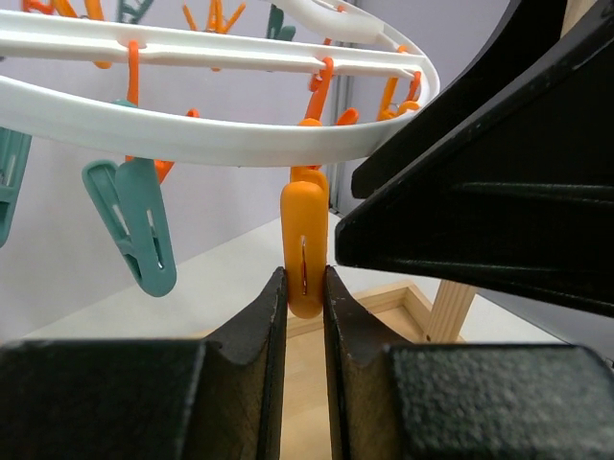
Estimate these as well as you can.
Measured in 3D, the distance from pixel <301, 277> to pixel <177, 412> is 0.112 meters.
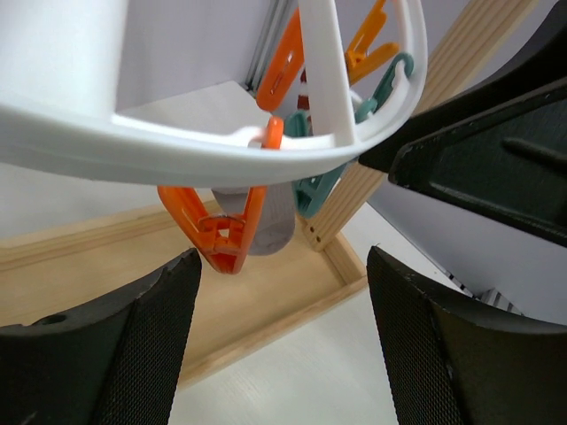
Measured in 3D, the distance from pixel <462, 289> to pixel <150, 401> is 0.752 meters.
